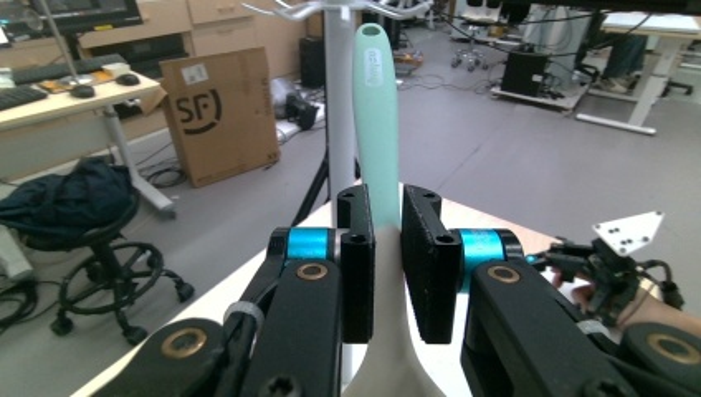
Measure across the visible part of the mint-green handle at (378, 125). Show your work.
Actual size ≈ 1.4 cm
Edges: (356, 126), (397, 125)
Apparent size = √((397 - 356)² + (126 - 125)²) = 41 px
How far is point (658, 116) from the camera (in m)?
2.97
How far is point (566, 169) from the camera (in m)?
2.25
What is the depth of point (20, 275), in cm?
135.8
